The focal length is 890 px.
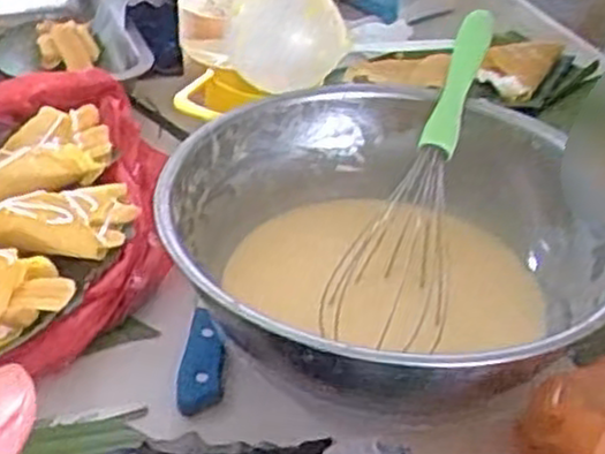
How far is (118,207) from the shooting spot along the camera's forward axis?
573mm

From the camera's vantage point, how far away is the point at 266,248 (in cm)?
59.7

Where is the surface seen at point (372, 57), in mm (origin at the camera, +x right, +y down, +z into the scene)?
(63, -153, 806)

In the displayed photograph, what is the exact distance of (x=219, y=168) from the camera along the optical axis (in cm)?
55.2

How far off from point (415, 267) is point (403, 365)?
0.156 meters

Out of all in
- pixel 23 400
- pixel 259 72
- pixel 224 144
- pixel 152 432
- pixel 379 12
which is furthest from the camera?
pixel 379 12

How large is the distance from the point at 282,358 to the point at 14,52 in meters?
0.519

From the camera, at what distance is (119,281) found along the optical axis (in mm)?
540

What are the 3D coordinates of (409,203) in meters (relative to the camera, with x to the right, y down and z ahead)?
(0.067, -0.015, 0.567)

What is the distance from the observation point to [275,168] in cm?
58.9

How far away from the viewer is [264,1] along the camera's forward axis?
0.643 meters

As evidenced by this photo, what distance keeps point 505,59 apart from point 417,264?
1.107ft

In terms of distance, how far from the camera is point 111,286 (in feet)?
1.753

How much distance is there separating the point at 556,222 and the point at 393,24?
0.383 metres

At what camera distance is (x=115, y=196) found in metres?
0.576

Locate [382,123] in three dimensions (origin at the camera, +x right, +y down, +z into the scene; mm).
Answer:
(53, -69, 599)

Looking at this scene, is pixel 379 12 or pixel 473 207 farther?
pixel 379 12

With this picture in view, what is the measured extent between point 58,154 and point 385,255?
9.30 inches

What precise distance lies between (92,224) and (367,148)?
0.620ft

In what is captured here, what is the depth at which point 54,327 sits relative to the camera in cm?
50.5

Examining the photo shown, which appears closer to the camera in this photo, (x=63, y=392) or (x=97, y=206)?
(x=63, y=392)

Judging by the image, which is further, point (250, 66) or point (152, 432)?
point (250, 66)

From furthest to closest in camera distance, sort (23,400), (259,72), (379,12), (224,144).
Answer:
(379,12)
(259,72)
(224,144)
(23,400)
